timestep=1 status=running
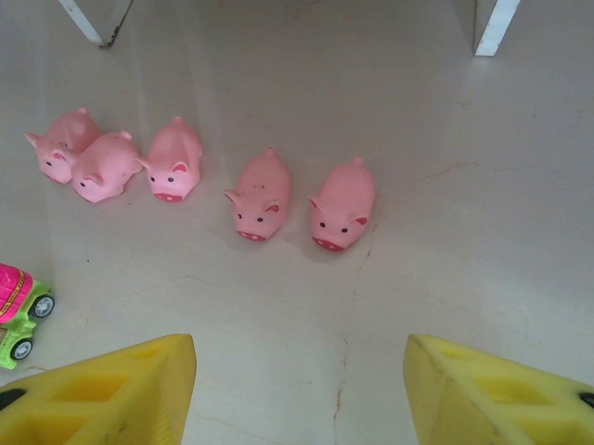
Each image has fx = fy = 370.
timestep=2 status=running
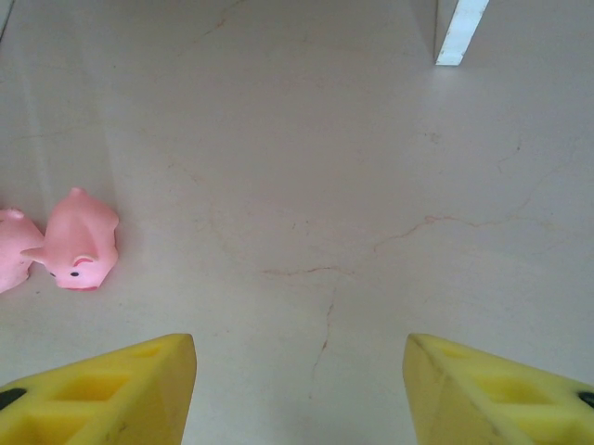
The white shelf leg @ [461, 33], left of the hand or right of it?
right
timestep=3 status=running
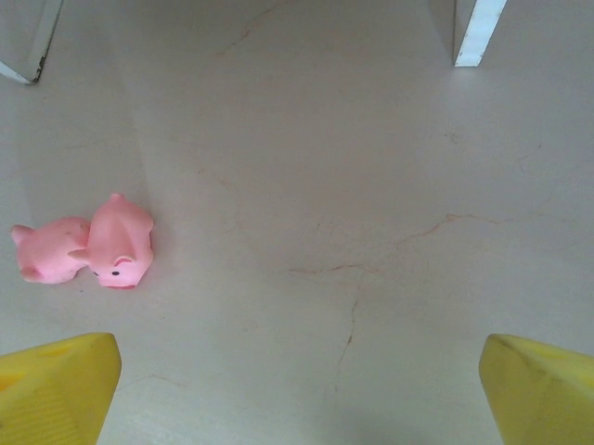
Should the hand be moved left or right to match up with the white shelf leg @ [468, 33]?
right
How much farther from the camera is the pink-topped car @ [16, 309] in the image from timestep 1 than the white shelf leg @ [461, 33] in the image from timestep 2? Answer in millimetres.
30 millimeters
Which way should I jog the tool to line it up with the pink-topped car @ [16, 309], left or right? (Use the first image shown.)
left
